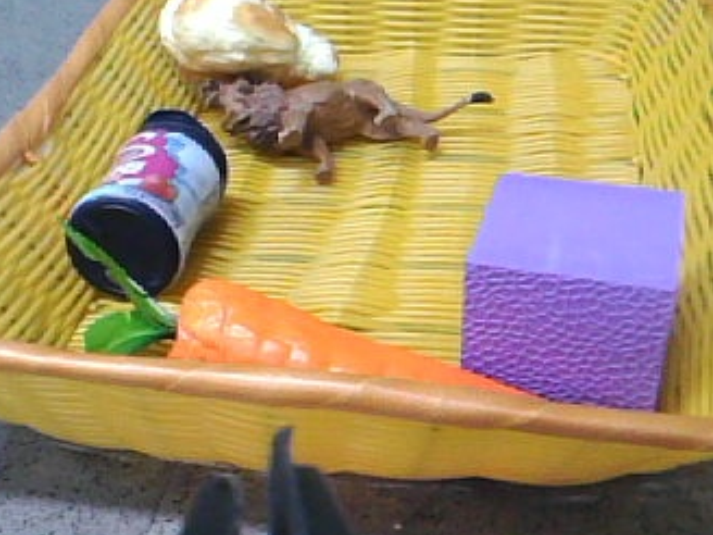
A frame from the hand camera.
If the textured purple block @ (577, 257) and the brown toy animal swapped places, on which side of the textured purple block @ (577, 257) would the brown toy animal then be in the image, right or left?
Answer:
right
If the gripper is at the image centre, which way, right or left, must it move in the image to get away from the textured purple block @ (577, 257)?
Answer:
left
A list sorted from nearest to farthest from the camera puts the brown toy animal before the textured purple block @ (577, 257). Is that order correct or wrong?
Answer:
wrong
